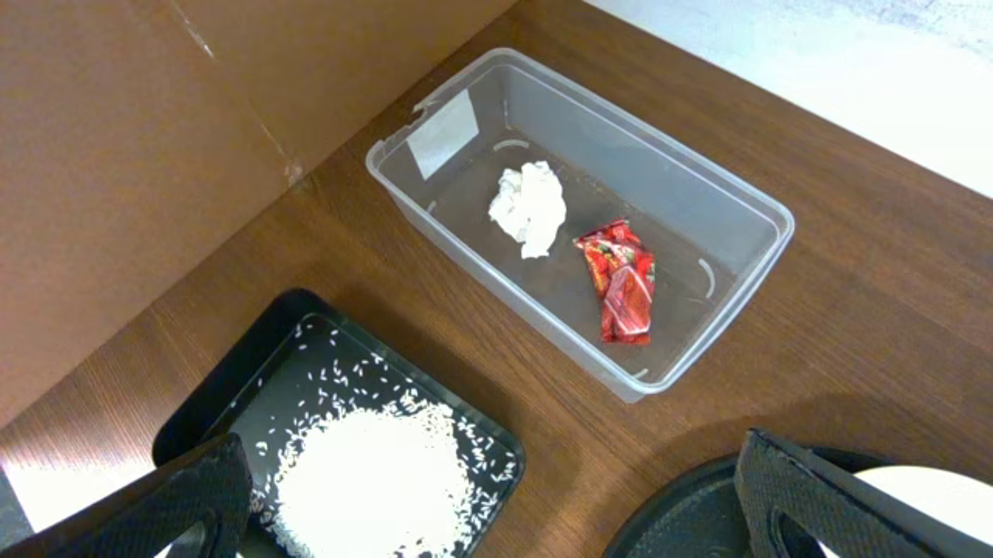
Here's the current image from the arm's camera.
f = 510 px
The gap from the gripper tips to the red wrapper seen at (618, 258) is around 36.6 centimetres.
The camera depth at the white tissue seen at (529, 206) is 48.3 centimetres.
In this image, the white tissue seen at (529, 206) sits on the gripper's right.
